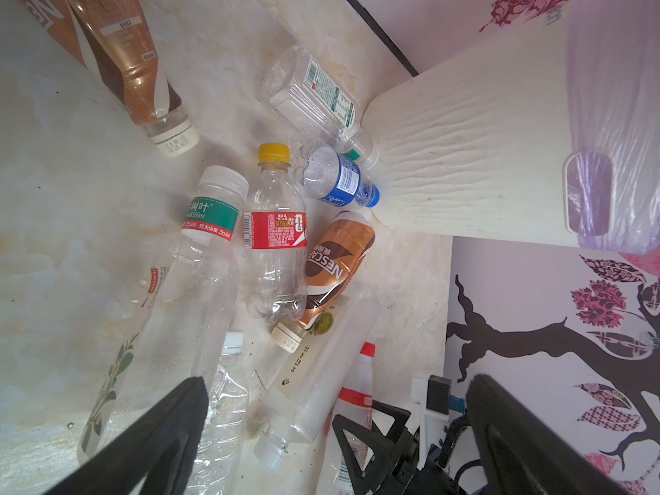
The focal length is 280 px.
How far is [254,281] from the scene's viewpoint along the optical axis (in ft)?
0.920

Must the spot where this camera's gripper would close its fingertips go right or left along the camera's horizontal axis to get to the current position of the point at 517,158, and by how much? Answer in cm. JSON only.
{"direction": "right", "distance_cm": 18.1}

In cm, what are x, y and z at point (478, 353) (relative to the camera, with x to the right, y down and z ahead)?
(37.0, 24.4, 68.9)

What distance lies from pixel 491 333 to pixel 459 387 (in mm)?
157

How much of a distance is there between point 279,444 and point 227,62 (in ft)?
1.163

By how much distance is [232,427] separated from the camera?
275 mm

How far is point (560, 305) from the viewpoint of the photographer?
0.584 m

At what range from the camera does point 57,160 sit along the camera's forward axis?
18.9cm

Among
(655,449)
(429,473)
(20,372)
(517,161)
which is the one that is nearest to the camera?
(20,372)

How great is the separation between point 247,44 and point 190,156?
0.428 ft

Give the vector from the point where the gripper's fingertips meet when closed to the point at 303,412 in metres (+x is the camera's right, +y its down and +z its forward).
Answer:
(-0.027, 0.108, 0.189)

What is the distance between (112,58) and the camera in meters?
0.173

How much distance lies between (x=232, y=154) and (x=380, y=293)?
1.027 ft

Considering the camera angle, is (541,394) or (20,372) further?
(541,394)

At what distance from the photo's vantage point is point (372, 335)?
0.459m

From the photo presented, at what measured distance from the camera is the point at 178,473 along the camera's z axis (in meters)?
0.084

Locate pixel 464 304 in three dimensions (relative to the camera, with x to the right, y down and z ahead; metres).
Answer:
(0.353, 0.138, 0.722)

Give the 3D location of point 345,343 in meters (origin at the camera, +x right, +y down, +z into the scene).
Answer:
(0.020, 0.104, 0.328)

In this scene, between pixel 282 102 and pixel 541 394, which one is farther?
pixel 541 394

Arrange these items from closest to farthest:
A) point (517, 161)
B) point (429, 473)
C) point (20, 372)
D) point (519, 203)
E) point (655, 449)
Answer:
point (20, 372)
point (517, 161)
point (519, 203)
point (429, 473)
point (655, 449)

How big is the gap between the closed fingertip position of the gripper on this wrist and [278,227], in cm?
17.3

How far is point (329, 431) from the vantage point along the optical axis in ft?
1.254

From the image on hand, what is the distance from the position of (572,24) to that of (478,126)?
10.0cm

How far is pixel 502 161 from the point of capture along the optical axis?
0.271 metres

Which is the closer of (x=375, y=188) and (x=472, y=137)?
(x=472, y=137)

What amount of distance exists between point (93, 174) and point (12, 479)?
190mm

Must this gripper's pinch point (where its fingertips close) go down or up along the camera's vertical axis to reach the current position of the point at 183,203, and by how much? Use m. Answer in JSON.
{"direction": "up", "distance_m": 0.084}
